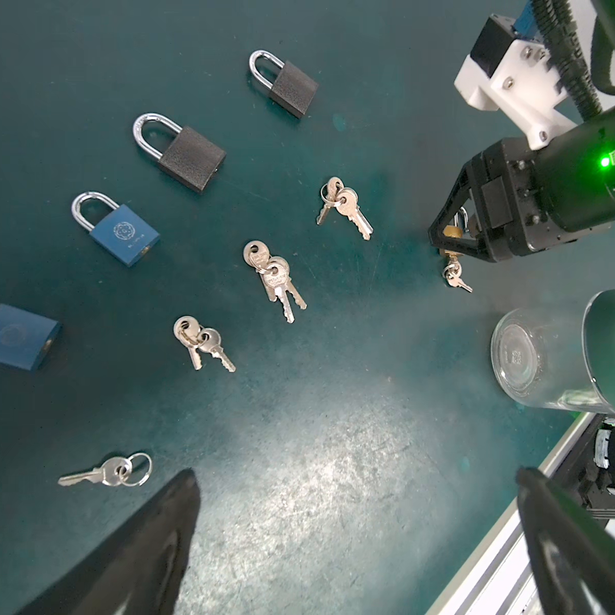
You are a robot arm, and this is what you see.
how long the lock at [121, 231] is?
46 millimeters

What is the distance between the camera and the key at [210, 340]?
210 millimeters

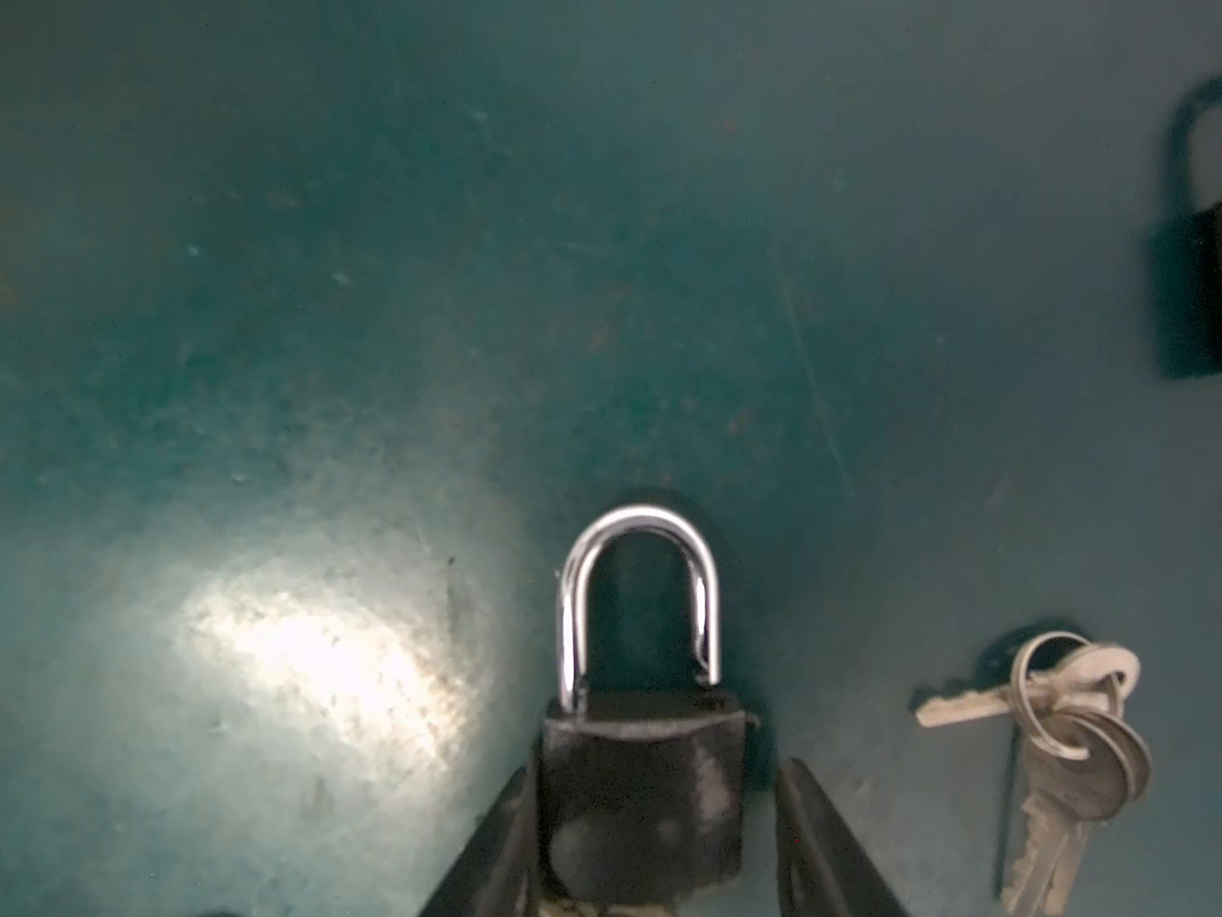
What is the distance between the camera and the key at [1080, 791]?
99 millimeters

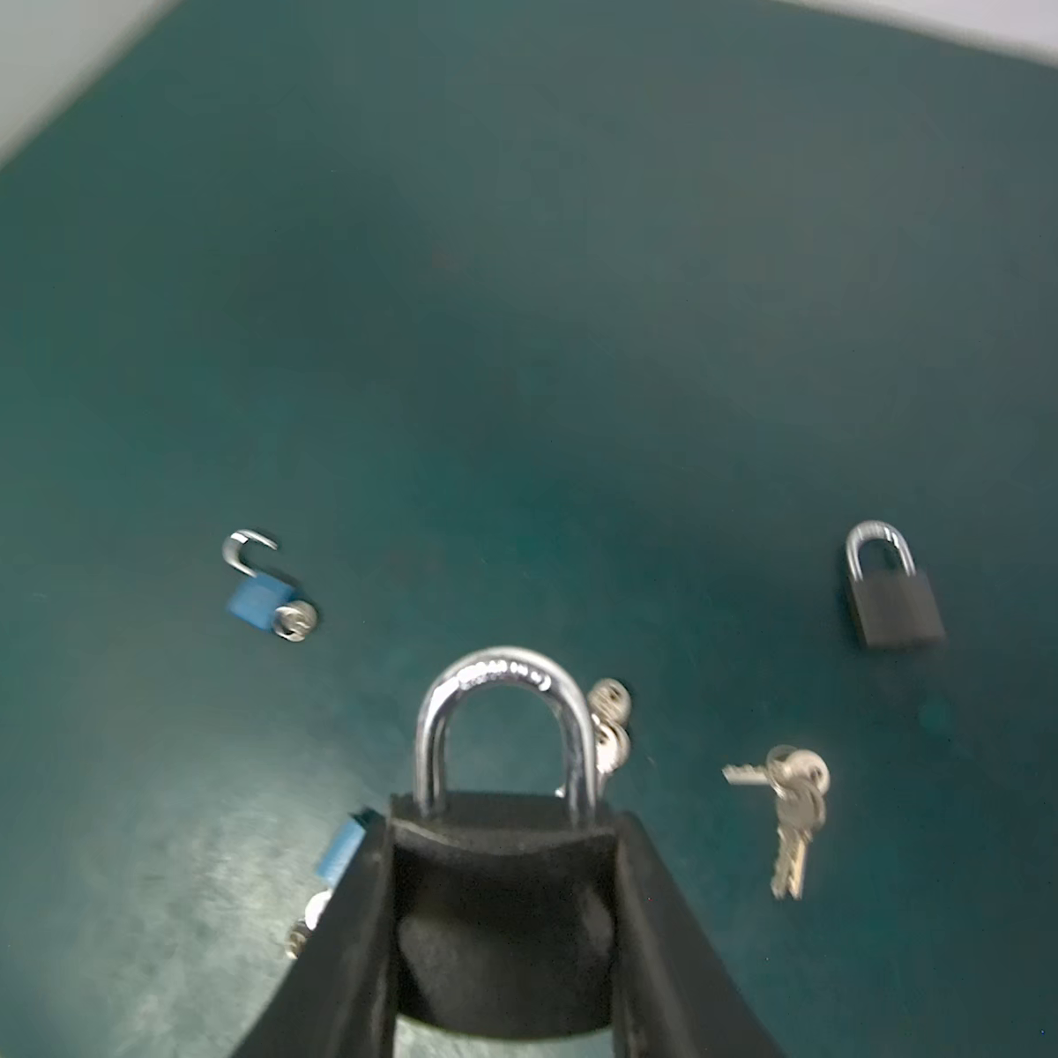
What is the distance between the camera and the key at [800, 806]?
237 millimeters

